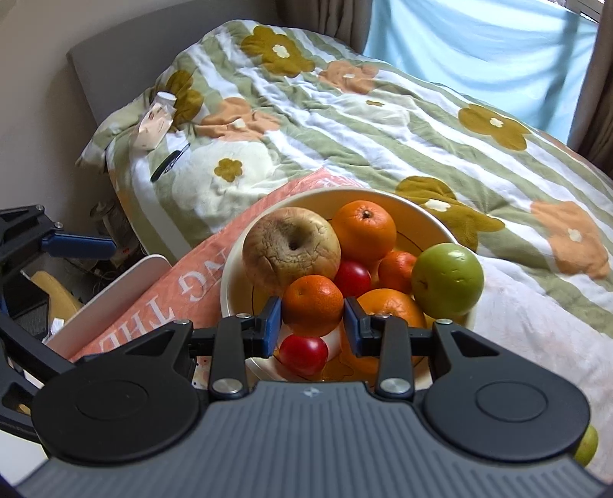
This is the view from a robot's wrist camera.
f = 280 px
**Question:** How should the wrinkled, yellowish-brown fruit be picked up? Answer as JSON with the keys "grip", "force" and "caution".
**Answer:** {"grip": "around its sides from above", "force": "gentle", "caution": "its wrinkled skin may be soft, so avoid squeezing it or knocking the fruit beside it"}

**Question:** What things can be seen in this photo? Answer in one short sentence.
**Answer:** A bowl of mixed fruit and red tomato-like items, a pink cloth with white lettering, a bed with floral striped bedding, a curtained window and black gripper parts.

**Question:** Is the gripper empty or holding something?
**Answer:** Holding a small orange fruit

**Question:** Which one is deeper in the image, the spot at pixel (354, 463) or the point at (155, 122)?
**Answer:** That's the point at (155, 122).

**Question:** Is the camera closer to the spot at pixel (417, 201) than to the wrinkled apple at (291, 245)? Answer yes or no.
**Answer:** no

